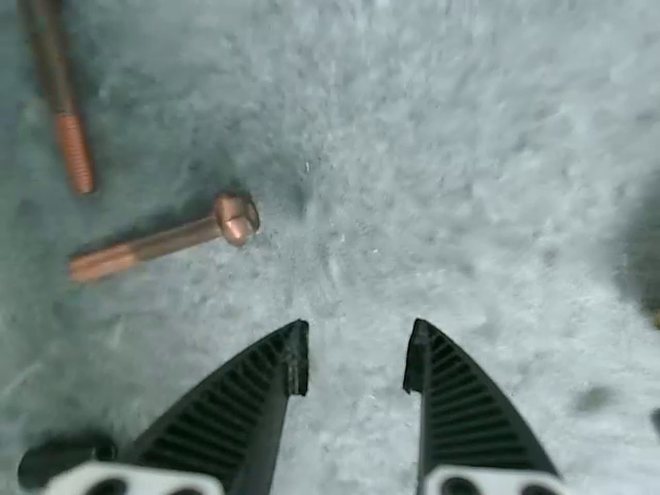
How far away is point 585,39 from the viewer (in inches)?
5.99

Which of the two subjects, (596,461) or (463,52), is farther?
(596,461)

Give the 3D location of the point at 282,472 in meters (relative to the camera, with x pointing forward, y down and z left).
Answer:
(0.200, 0.096, 0.026)

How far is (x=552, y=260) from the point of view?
6.76 inches

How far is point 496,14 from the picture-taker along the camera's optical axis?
0.496ft

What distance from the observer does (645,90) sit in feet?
0.509

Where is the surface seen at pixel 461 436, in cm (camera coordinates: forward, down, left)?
(8.7, 3.5, -2.2)

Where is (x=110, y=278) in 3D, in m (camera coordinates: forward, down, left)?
(0.182, 0.012, 0.090)

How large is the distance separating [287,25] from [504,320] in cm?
13.2

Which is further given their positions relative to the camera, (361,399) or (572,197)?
(361,399)

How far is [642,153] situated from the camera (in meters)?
0.161

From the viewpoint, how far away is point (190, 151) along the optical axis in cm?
16.8

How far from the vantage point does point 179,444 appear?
8.2 cm

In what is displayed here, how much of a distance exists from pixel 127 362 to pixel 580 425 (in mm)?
185

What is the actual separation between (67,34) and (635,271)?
21.8 cm

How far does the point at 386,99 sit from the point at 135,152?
3.61 inches

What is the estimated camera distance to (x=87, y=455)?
0.193 meters

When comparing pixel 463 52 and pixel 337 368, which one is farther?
pixel 337 368

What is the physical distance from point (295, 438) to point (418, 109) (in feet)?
0.460

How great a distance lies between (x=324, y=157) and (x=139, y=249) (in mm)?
75

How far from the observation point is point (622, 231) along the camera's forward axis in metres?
0.168
